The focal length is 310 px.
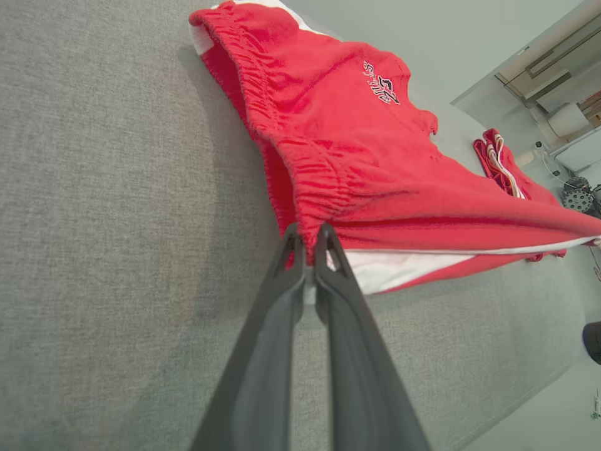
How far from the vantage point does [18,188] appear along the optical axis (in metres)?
0.12

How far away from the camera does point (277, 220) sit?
0.16m

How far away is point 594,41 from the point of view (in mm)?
2440

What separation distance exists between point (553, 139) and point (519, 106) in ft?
1.86

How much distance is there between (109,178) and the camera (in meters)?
0.14

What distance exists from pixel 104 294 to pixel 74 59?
11.9 centimetres

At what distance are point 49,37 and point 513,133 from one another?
3.11 metres

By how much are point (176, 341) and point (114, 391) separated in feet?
0.09

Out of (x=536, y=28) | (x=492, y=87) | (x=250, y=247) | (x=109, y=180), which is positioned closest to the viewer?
(x=109, y=180)

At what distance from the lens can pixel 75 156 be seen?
0.13 m

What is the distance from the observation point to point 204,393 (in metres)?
0.13

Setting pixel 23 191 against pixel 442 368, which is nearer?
pixel 23 191

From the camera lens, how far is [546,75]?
2.78m

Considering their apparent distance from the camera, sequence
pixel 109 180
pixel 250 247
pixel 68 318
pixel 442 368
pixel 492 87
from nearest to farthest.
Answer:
pixel 68 318, pixel 109 180, pixel 250 247, pixel 442 368, pixel 492 87

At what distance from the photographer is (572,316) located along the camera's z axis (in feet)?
1.54

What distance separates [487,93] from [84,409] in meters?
3.25

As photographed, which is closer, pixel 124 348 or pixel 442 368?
pixel 124 348

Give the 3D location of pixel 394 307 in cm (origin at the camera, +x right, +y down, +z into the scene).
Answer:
(6.5, 5.7, 21.4)

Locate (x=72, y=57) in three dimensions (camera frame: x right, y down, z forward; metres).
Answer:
(-0.114, -0.084, 0.145)

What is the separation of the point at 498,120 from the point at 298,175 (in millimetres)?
2916

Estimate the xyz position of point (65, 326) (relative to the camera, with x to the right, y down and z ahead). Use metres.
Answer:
(-0.087, 0.038, 0.111)

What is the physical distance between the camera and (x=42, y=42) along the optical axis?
13.9 cm

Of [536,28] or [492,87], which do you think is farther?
[492,87]
